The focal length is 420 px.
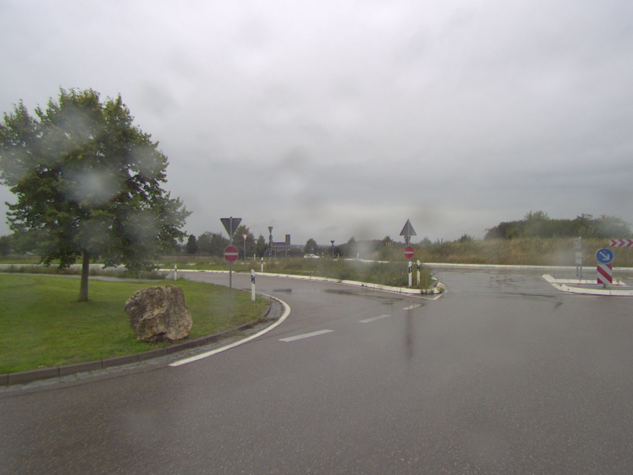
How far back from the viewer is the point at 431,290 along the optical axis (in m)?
17.6

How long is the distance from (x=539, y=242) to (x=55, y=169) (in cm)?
3893

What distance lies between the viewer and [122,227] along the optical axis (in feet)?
35.0

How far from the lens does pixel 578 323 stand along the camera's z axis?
9.14m

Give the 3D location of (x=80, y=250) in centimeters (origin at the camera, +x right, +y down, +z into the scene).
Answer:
(-661, 37, 1148)

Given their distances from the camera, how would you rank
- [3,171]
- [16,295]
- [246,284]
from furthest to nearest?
[246,284] → [16,295] → [3,171]

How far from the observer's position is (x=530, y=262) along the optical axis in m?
32.2

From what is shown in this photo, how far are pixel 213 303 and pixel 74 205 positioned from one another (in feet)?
16.2

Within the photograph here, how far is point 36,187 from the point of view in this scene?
9774 millimetres

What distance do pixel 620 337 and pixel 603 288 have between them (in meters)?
10.7

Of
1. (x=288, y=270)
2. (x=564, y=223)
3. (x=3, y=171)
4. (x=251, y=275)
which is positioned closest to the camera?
(x=3, y=171)

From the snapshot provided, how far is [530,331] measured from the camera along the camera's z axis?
8.11 metres

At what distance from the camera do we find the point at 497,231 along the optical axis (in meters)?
52.8

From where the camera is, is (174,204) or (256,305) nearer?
(256,305)

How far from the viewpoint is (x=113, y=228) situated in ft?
35.8

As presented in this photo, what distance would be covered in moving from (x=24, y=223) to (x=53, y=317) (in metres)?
2.60

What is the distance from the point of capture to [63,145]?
395 inches

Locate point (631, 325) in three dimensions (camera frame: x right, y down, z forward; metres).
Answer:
(6.32, 1.71, 8.64)

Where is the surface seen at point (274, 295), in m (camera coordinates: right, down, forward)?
(-1.57, 2.11, 15.66)

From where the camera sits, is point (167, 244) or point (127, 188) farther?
point (167, 244)

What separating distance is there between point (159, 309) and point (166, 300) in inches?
10.1

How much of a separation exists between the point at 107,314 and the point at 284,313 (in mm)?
4182

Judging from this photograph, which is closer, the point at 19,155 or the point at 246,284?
the point at 19,155
